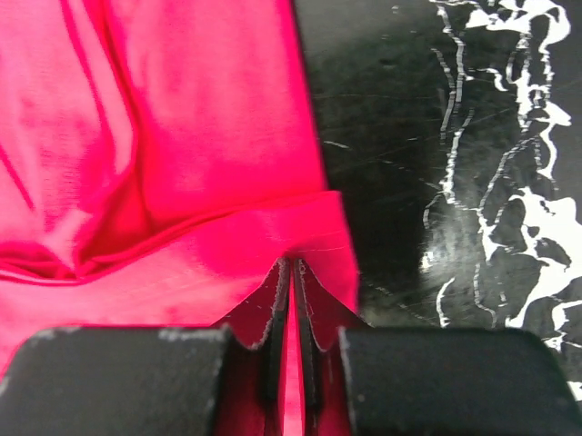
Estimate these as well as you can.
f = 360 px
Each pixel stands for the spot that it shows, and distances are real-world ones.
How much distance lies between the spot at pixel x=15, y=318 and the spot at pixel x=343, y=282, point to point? 16.7 centimeters or so.
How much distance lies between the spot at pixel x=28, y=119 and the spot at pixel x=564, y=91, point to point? 20.0 centimeters or so.
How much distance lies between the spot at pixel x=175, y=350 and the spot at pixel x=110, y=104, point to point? 13.9 centimeters or so.
